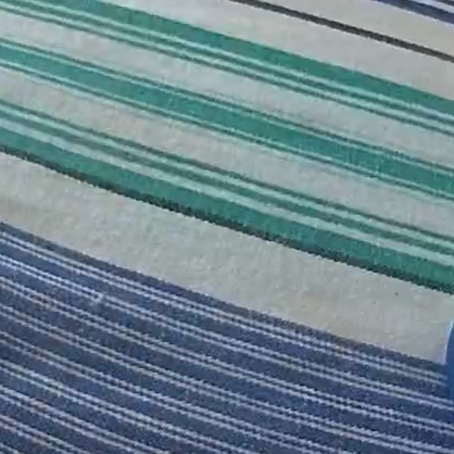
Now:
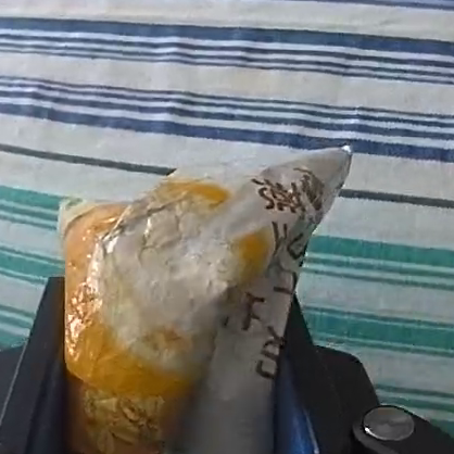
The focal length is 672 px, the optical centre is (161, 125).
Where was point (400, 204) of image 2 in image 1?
[430, 57]
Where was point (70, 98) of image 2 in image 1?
out of view
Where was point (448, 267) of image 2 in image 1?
out of view
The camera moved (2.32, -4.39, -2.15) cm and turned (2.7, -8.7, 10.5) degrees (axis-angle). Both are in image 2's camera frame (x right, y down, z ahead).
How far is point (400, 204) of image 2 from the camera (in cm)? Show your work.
In image 1: (430, 57)
Lens distortion: too large to triangulate
Depth ≈ 16.6 cm
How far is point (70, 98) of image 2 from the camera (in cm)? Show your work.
In image 1: out of view, so can't triangulate
Depth ≈ 21.8 cm
